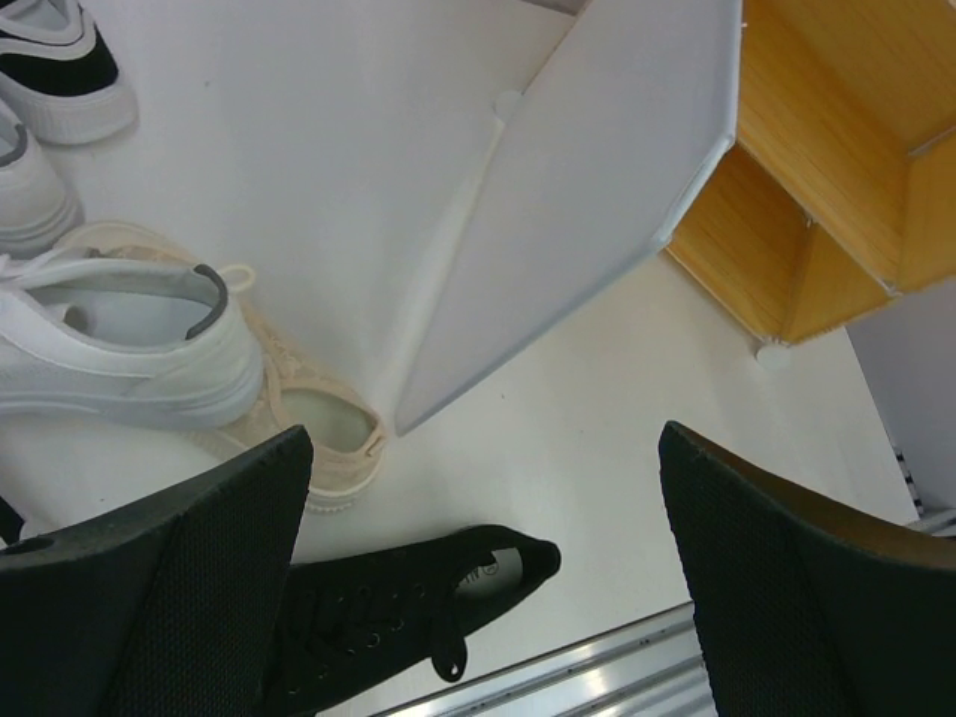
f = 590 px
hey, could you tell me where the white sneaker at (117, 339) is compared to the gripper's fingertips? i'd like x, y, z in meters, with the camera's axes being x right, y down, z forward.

(-0.183, -0.029, 0.140)

